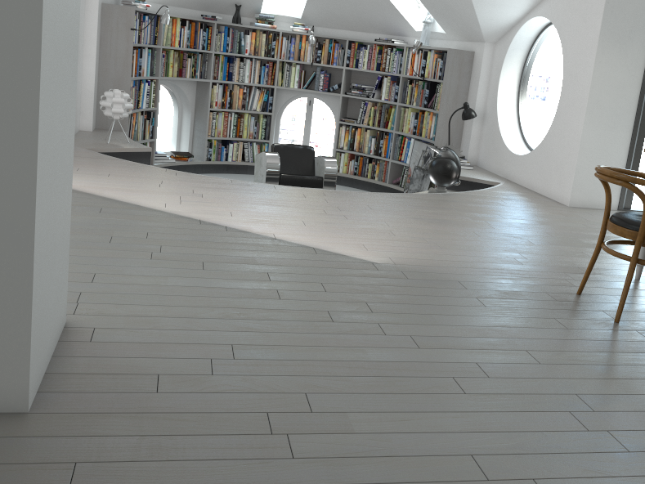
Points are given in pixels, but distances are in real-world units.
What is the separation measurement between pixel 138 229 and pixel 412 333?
1908 millimetres

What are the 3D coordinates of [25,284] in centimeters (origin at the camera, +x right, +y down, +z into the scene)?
(-83, 12, 209)

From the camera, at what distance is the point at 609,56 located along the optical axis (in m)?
6.33

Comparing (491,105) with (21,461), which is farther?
(491,105)

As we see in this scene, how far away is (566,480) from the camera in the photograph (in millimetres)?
2115

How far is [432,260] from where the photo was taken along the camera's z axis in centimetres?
429

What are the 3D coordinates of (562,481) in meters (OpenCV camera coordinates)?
(0.69, 0.69, 2.10)

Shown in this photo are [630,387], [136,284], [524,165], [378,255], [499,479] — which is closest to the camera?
[499,479]

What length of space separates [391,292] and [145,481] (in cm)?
192

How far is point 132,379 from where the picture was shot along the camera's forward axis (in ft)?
8.05

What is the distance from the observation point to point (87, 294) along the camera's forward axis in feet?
10.4

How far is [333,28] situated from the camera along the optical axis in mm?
10193

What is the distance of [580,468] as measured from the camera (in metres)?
2.18

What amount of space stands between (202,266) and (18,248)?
1675 mm

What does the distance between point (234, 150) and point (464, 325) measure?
7.35 meters

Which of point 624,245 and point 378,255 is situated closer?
point 378,255

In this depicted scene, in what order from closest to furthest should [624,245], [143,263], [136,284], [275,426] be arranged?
[275,426] → [136,284] → [143,263] → [624,245]

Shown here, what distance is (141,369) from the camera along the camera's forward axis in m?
2.53

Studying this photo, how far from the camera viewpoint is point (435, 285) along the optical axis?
381cm

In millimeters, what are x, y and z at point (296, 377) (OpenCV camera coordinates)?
(-91, 475, 2592)

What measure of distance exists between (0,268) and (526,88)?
2094 centimetres

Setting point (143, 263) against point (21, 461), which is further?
point (143, 263)

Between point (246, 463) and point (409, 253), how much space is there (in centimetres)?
252
